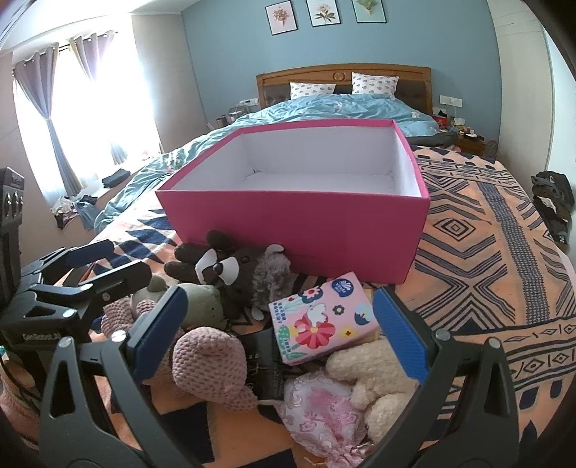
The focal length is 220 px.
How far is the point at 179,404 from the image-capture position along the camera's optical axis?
0.133 metres

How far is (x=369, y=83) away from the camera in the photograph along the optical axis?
4.740ft

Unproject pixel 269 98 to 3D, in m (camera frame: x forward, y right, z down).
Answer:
(2.060, -0.103, -1.342)

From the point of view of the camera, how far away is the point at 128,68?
1.506 m

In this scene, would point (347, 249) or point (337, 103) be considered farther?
point (337, 103)

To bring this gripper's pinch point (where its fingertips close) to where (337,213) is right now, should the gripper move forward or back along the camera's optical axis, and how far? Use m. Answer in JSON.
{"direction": "forward", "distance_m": 0.042}

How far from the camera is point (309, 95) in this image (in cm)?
166.7

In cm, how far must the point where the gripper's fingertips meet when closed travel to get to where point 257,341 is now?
7.0

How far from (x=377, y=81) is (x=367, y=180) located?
1664 mm

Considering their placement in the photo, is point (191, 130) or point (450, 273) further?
point (191, 130)

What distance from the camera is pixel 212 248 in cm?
25.7

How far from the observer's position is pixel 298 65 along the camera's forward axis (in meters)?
1.790

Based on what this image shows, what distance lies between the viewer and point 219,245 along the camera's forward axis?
0.748 feet

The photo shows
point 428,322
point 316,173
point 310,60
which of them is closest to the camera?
point 428,322

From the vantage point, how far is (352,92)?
1.613 m

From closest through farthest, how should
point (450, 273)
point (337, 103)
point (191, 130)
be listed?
point (450, 273) → point (337, 103) → point (191, 130)

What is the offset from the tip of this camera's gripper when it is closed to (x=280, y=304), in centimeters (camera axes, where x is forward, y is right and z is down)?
(3.5, 0.0, 2.4)

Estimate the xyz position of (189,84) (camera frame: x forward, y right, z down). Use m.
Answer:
(2.229, -1.134, -1.797)

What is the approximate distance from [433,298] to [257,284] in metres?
0.174

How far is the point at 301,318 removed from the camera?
0.150 m

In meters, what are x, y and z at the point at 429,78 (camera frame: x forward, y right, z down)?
(1.265, 1.310, -1.286)

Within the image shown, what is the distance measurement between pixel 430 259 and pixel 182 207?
0.293 m

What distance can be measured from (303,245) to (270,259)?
1.32 inches

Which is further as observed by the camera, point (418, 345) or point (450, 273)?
point (450, 273)

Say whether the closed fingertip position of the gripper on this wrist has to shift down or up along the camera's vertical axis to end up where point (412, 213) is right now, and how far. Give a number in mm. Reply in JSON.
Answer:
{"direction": "up", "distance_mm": 46}

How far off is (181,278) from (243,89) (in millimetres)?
2542

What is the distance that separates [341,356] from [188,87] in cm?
303.4
